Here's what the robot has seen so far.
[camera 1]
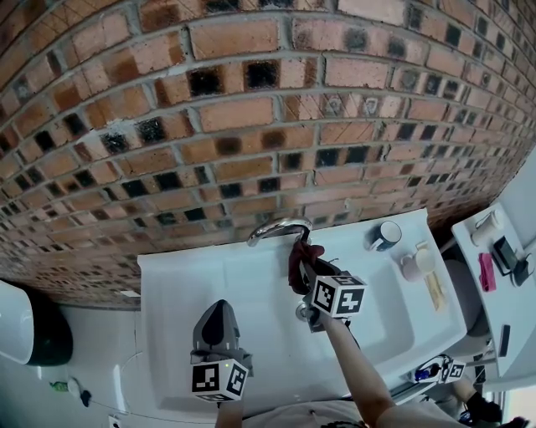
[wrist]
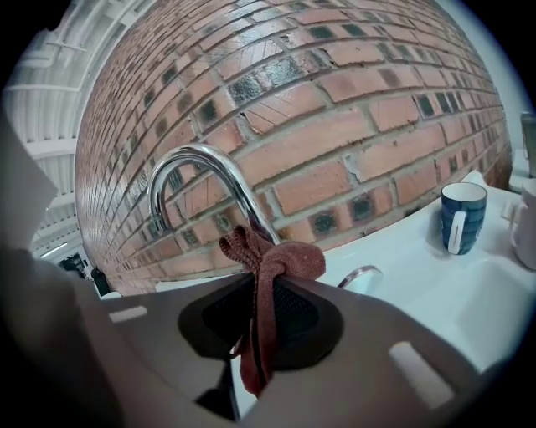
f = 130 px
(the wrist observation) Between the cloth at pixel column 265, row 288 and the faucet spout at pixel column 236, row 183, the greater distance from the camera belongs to the faucet spout.
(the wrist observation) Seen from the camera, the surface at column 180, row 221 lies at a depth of 9.7 in.
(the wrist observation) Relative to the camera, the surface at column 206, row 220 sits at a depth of 9.1 in.
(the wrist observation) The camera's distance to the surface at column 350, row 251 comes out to 7.1 in.
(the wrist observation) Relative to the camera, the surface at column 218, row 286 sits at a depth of 2.9 in.
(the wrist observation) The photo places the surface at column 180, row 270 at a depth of 11.7 in.
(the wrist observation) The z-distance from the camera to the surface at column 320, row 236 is 7.7 in.
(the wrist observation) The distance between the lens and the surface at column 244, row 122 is 6.6 in.
